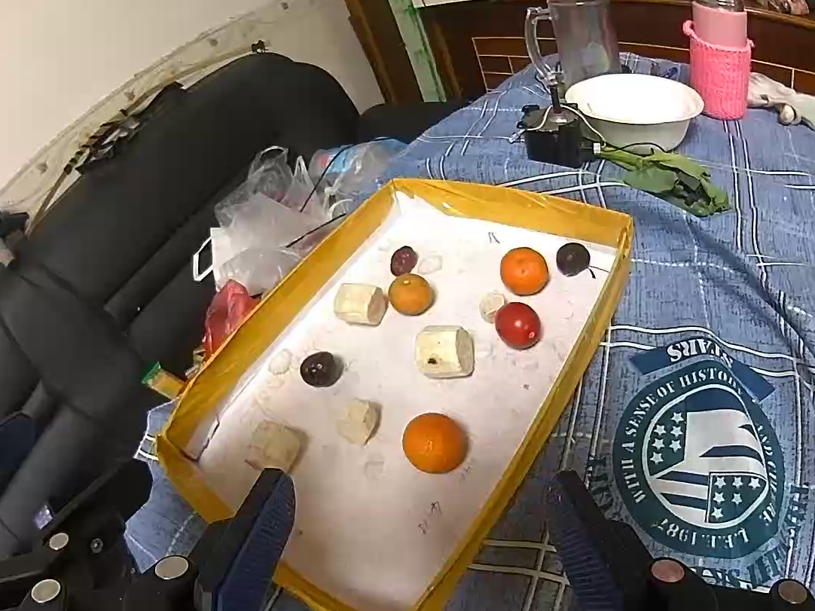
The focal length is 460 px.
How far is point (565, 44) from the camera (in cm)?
44.7
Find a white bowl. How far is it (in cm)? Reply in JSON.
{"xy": [635, 109], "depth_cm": 42.5}
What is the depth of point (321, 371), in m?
0.322
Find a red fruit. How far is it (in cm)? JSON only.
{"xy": [517, 325], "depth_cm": 28.9}
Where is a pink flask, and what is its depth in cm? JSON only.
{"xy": [719, 56], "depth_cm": 35.1}
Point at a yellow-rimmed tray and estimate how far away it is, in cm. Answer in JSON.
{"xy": [598, 322], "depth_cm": 26.9}
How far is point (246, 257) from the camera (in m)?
0.723
